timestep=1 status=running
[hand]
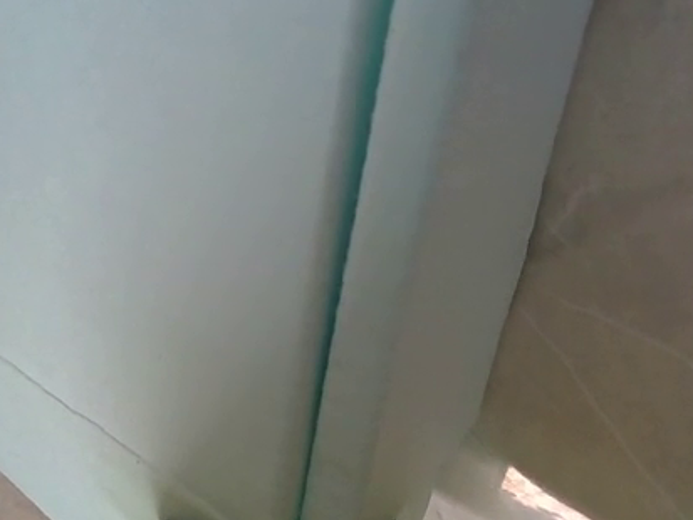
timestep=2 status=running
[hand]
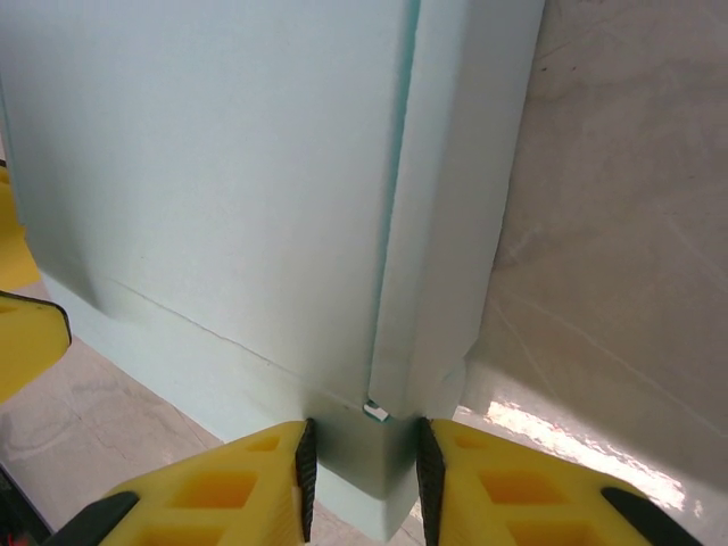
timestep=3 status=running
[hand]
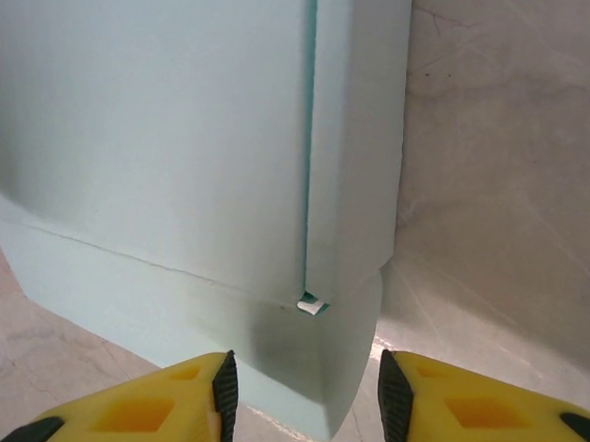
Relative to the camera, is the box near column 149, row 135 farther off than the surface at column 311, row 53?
yes
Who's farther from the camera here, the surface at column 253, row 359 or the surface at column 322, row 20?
the surface at column 253, row 359
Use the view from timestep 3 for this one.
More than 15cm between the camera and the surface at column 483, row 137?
no
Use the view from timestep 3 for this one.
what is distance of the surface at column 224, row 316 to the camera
10.0cm
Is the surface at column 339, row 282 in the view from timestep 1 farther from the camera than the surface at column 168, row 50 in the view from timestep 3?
no
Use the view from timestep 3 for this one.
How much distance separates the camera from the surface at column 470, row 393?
6.8cm
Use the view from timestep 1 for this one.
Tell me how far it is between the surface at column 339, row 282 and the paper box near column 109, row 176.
3.1cm
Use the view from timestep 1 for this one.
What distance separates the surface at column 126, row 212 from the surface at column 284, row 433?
3.1cm
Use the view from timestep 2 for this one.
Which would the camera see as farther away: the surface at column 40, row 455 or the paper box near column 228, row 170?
the surface at column 40, row 455
